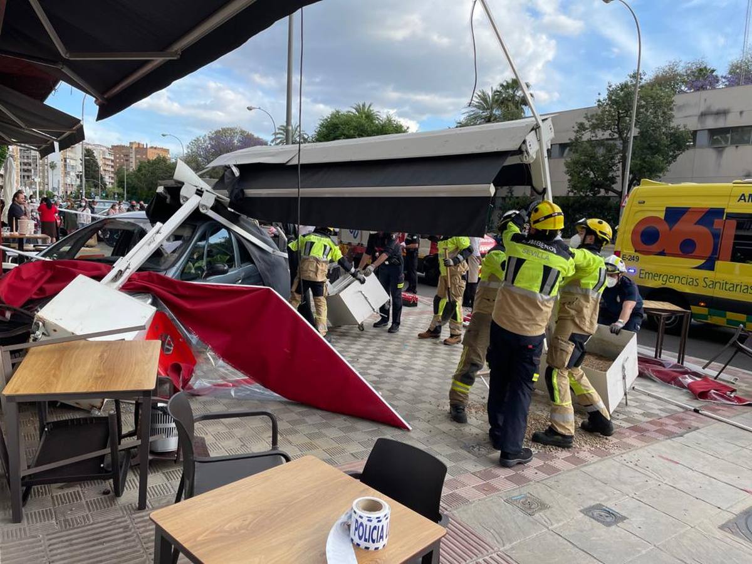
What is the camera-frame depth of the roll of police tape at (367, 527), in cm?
173.3
